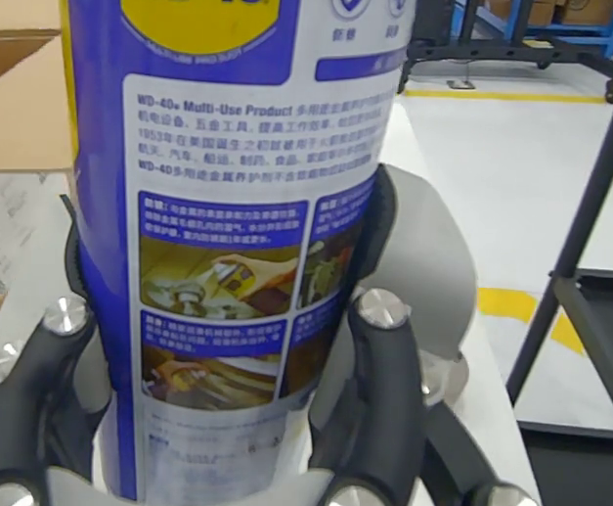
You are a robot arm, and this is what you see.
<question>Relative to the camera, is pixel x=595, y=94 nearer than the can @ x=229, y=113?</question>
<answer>no</answer>
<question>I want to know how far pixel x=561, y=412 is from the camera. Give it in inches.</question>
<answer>42.6 in</answer>
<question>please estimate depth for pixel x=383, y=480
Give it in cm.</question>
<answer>7.0 cm</answer>
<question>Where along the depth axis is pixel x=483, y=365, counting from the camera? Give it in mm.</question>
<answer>332 mm</answer>
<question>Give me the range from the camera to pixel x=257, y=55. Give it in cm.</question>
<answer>6.1 cm</answer>
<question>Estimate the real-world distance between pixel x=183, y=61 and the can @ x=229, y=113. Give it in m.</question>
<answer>0.010 m</answer>
